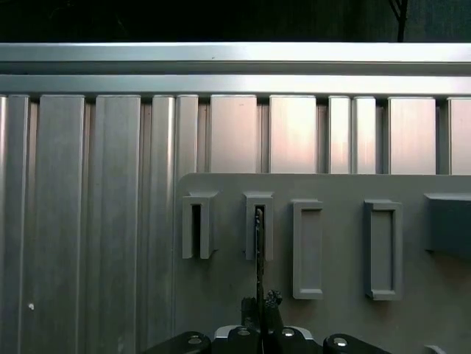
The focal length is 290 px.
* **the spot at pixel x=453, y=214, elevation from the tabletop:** 0.028 m.
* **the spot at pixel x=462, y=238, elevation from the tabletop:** 0.035 m.
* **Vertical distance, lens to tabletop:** 0.194 m.
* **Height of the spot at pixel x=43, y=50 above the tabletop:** 0.000 m.
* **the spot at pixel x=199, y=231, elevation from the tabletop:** 0.021 m.
